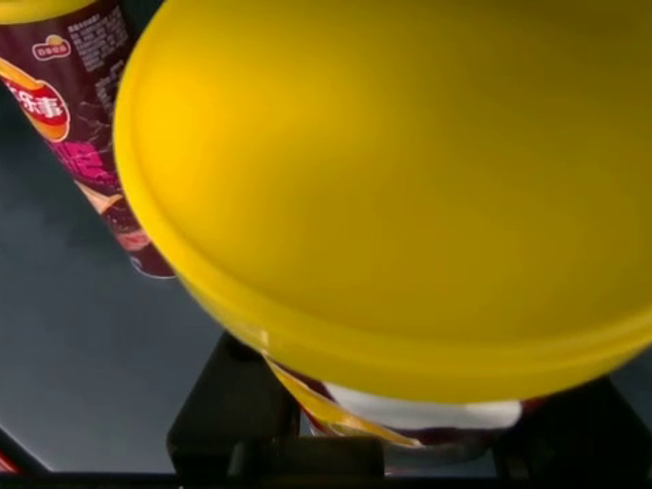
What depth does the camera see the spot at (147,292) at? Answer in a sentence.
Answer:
It's 323 millimeters away.
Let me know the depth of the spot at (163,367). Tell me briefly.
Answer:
289 millimeters from the camera.
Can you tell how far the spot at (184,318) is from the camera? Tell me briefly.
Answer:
Roughly 309 millimeters.
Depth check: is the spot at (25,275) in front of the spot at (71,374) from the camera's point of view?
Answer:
no
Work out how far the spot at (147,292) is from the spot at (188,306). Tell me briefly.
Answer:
roughly 33 millimeters
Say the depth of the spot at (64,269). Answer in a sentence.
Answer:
That's 336 millimeters.
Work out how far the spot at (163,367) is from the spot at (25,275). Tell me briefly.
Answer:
Approximately 137 millimeters.
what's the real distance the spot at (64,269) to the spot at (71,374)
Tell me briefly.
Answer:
About 85 millimeters, straight-line.
